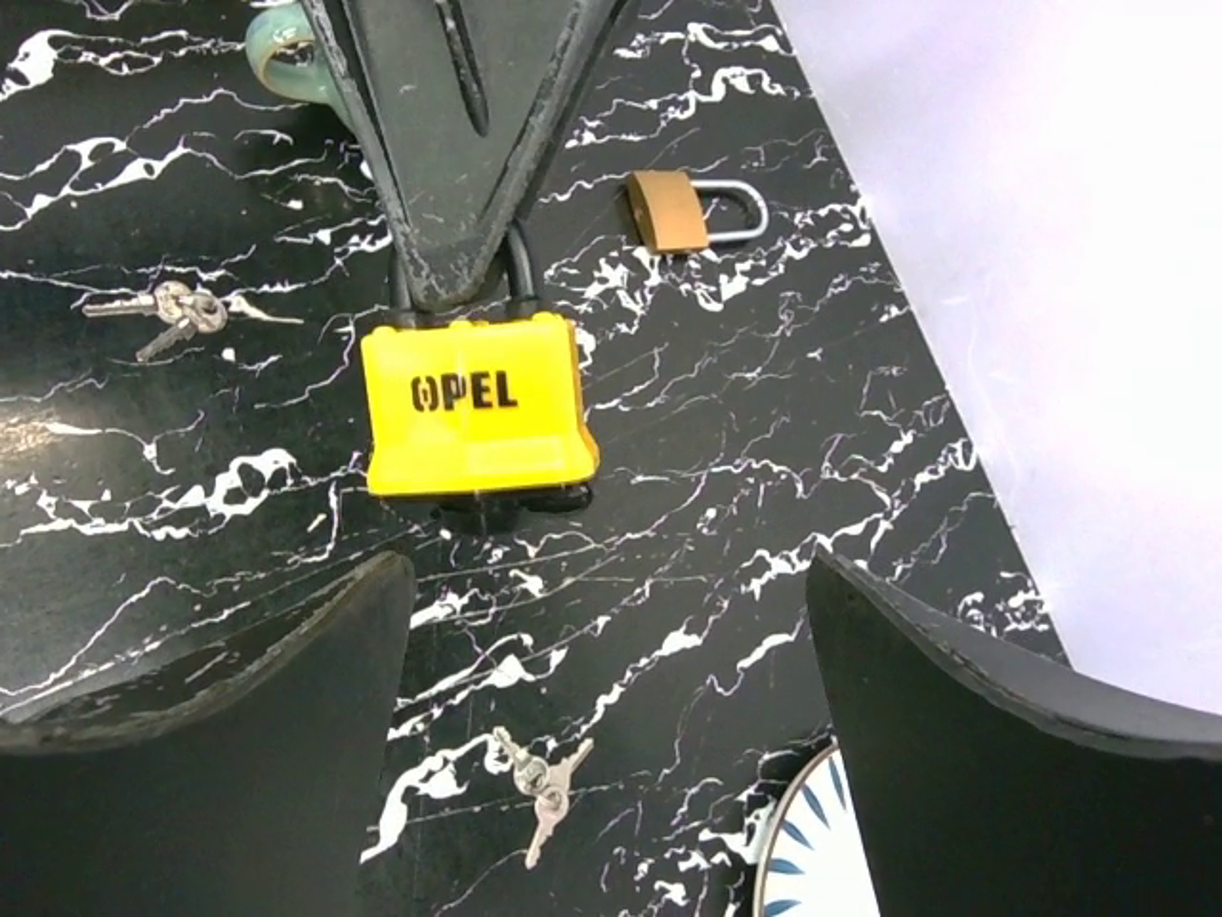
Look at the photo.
Would you mind estimating how wide the yellow padlock at pixel x=478, y=411 is? Tell me briefly.
Answer: Around 0.04m, I'd say.
What's farther from the viewpoint: the brass padlock at pixel x=663, y=199 or the yellow padlock at pixel x=478, y=411? Tell me briefly.
Answer: The brass padlock sits farther back.
Measure the brass padlock at pixel x=663, y=199 to the yellow padlock at pixel x=478, y=411, straight line. Tell me briefly.
Answer: ~0.39m
